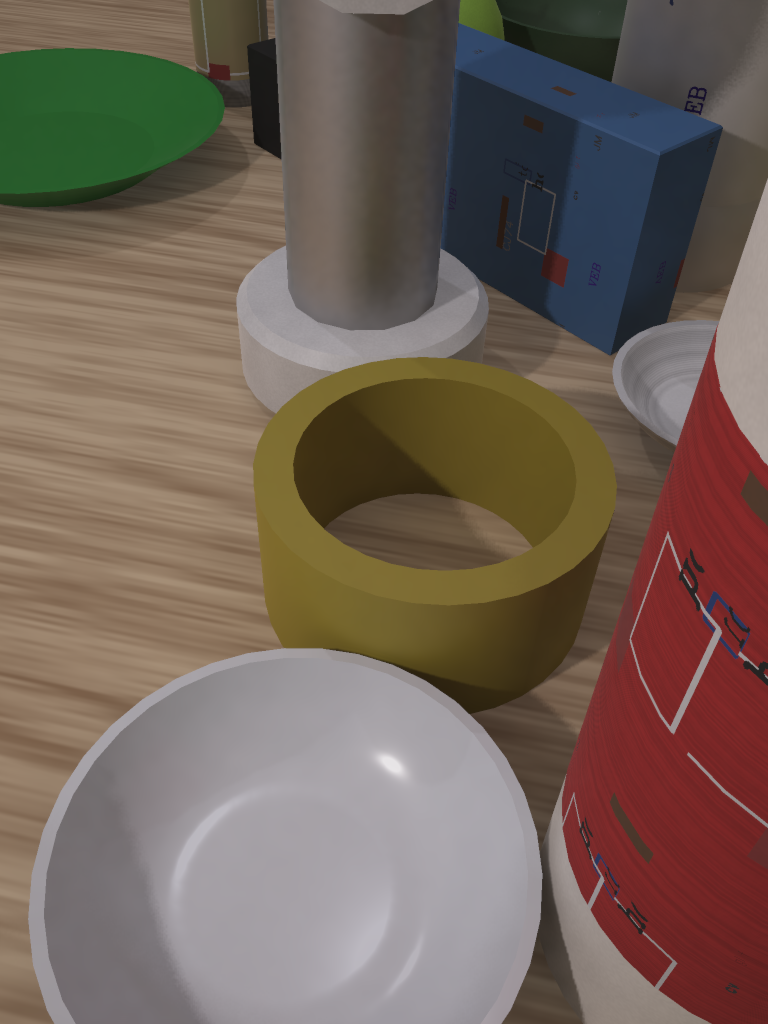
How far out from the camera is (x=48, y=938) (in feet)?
0.598

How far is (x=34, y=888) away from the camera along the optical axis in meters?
0.189

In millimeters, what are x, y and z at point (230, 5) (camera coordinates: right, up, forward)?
(-82, 269, 490)

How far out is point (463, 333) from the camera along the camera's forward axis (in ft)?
1.039

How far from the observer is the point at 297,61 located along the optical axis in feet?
0.855

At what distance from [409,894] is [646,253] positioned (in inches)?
9.52

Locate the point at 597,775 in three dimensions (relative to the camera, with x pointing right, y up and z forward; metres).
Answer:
(0.037, -0.046, 0.159)

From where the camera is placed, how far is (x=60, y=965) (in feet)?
0.593

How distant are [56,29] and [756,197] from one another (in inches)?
18.70

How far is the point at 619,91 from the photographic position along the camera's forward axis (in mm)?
345

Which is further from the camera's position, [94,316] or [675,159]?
[94,316]

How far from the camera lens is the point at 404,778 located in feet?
0.742

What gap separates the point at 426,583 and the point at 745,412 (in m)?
0.125

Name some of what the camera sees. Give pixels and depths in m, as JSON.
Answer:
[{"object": "box", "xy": [570, 189], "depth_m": 0.344}, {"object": "bowl", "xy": [288, 856], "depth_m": 0.216}]

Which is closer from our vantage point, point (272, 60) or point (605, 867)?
point (605, 867)

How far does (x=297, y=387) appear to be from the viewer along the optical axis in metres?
0.314

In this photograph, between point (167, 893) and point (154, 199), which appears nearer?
point (167, 893)

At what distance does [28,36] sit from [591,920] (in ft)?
2.080
